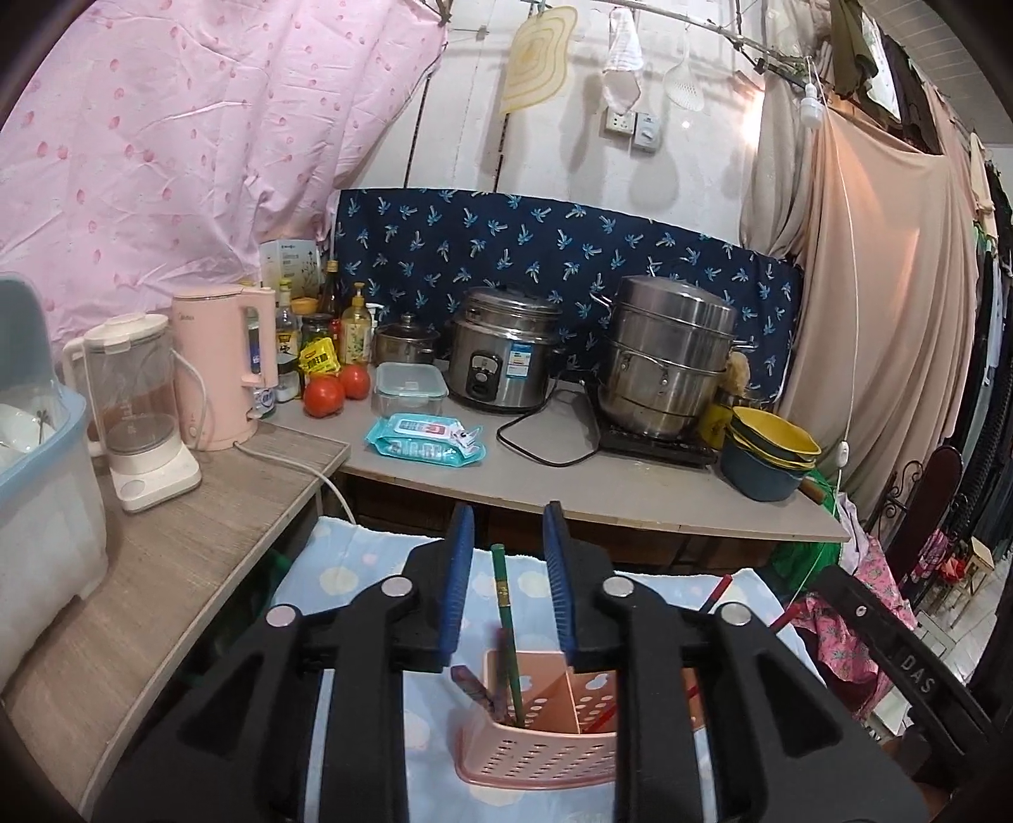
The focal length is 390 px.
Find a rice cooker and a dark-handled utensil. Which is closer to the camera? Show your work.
Rice cooker: at (504, 358), depth ≈ 82.7 cm
Dark-handled utensil: at (472, 687), depth ≈ 13.4 cm
Comparison: 13.4 < 82.7
Answer: dark-handled utensil
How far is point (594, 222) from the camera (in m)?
0.961
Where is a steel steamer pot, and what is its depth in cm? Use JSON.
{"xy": [668, 355], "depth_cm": 72.1}
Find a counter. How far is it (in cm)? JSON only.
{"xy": [634, 488], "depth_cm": 68.7}
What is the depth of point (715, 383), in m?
0.776
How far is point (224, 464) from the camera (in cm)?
46.5
